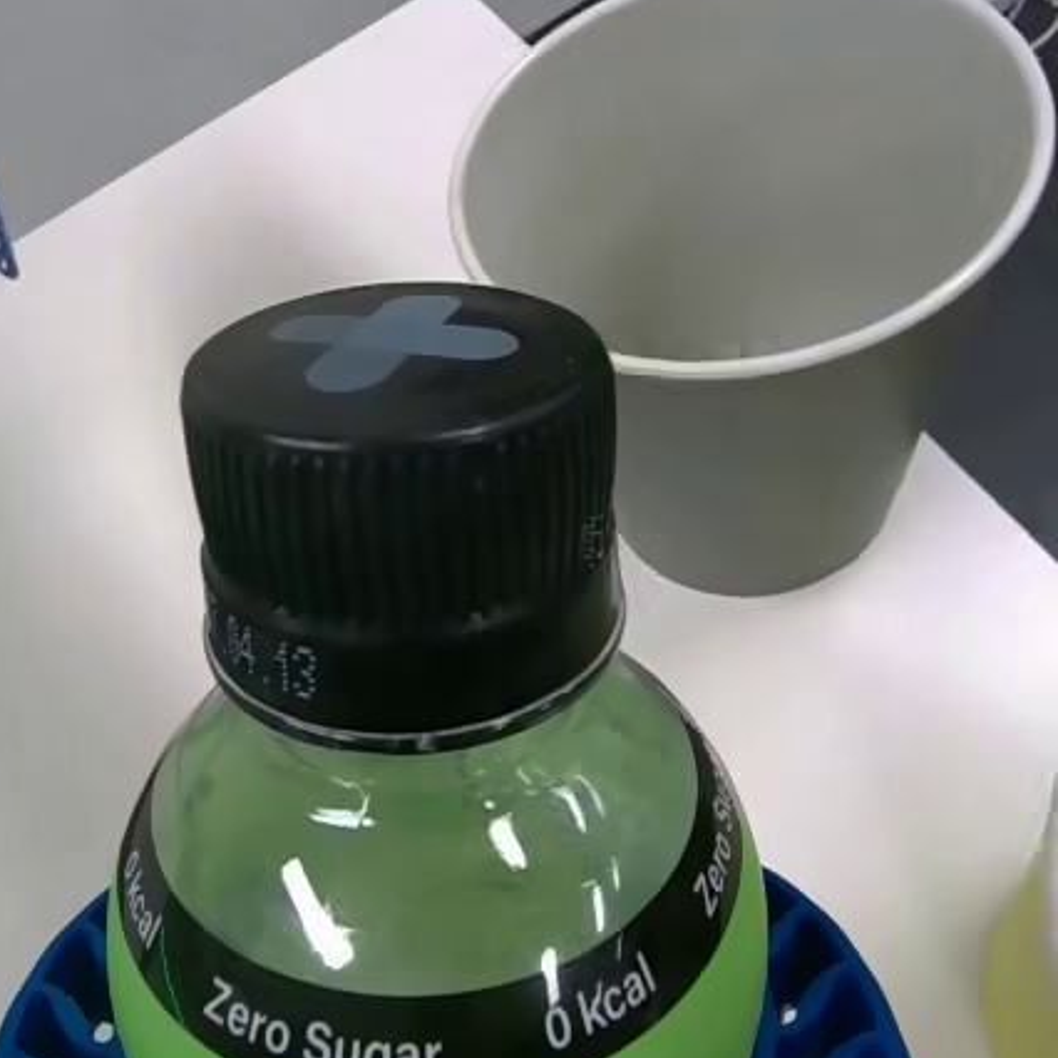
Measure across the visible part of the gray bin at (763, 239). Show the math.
True span ~ 19.7 cm
Opposite edges: (476, 120), (939, 344)
Span in the image = sqrt((939 - 476)**2 + (344 - 120)**2) = 514 px
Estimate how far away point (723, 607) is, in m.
0.511
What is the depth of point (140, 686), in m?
0.590
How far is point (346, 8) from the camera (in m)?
1.700
